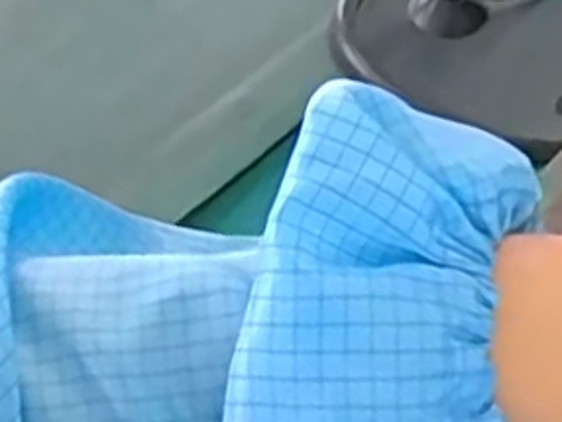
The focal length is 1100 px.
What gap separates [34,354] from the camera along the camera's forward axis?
24.7cm

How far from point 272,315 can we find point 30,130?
0.388 meters

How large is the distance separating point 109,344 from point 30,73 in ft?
1.254

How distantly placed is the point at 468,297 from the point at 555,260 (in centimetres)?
3.0

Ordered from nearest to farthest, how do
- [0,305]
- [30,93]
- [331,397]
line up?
[331,397], [0,305], [30,93]

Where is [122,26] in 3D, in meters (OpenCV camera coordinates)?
(-0.092, -0.107, 0.633)

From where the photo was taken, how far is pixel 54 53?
0.612 metres

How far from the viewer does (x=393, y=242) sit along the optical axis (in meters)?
0.235

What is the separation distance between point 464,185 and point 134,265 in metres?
0.080

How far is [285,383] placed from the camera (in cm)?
22.5

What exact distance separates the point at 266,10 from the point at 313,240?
0.432 metres

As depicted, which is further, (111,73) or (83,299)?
(111,73)

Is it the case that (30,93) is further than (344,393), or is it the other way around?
(30,93)

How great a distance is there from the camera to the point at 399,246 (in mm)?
236

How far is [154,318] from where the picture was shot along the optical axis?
0.249 meters

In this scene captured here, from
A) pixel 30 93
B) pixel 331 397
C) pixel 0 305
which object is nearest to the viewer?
pixel 331 397

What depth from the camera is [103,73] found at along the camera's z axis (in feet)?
2.006

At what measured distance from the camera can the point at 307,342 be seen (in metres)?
0.224

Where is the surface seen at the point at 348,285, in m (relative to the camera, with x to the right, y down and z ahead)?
(0.014, 0.015, 0.225)

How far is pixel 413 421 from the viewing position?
224mm

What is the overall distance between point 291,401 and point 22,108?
15.78 inches

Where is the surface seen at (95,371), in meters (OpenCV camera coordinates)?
(-0.042, 0.036, 0.245)

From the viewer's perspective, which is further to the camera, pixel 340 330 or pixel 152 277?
pixel 152 277
